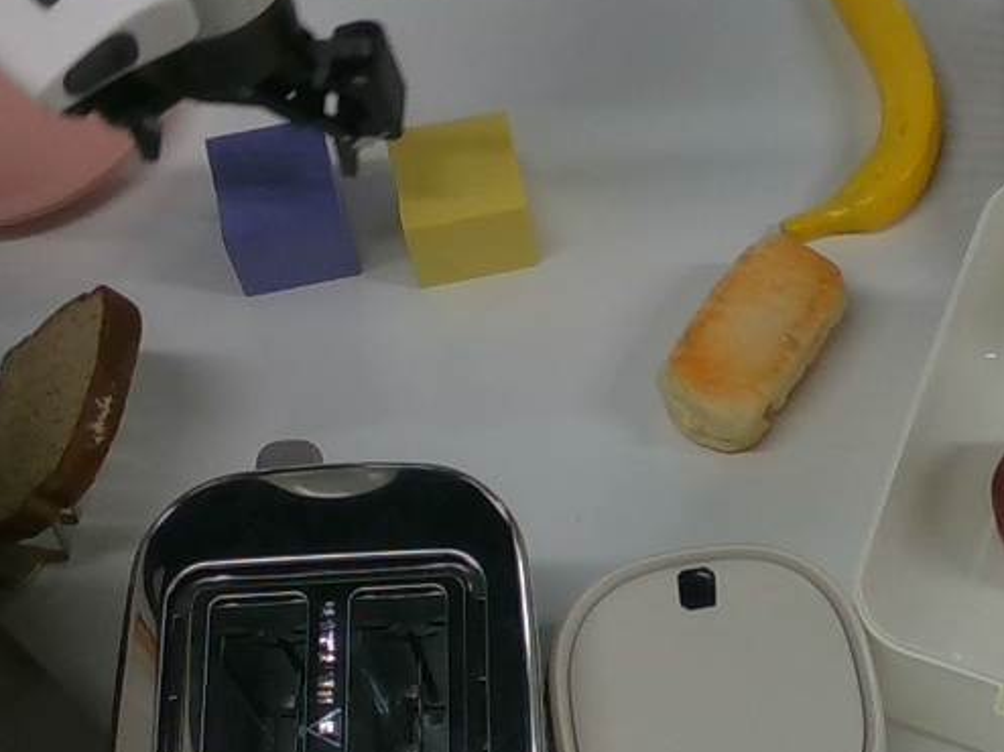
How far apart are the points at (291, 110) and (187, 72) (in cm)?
7.2
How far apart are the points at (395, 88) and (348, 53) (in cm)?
4.9
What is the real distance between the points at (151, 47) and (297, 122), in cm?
12.8
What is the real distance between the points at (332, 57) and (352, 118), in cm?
5.0
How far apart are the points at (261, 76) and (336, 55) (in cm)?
4.1
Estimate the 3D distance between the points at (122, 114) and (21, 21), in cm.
15.6
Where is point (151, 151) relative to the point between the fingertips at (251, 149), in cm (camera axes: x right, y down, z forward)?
-4.3, 0.4, -1.6
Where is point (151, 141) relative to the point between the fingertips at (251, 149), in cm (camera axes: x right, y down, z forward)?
-4.1, -0.1, -2.0
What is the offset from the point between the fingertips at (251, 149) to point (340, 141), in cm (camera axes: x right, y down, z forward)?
5.0, 0.2, -3.4
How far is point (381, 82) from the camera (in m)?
0.79
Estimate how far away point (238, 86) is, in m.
0.74
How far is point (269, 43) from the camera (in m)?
0.73
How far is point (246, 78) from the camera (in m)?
0.74
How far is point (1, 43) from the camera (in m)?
0.66
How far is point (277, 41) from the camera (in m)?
0.74
